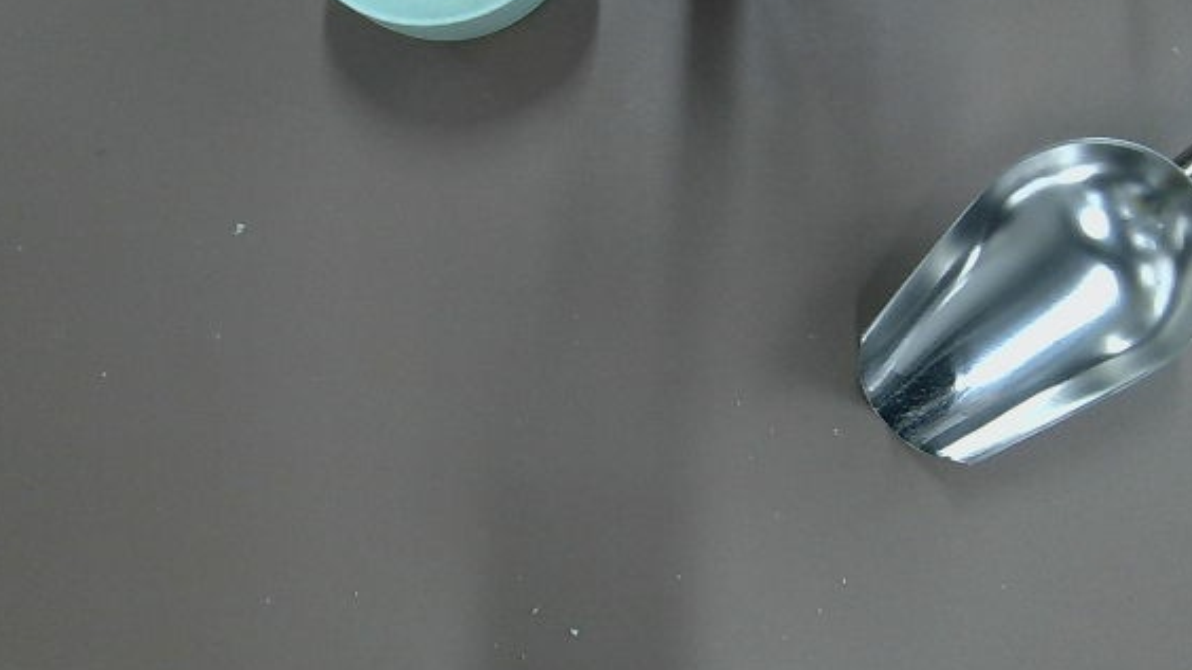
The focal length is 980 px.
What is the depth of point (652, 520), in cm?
43.0
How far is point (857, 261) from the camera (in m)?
0.436
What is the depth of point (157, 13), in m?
0.494
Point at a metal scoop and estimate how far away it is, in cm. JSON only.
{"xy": [1078, 275], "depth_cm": 39.9}
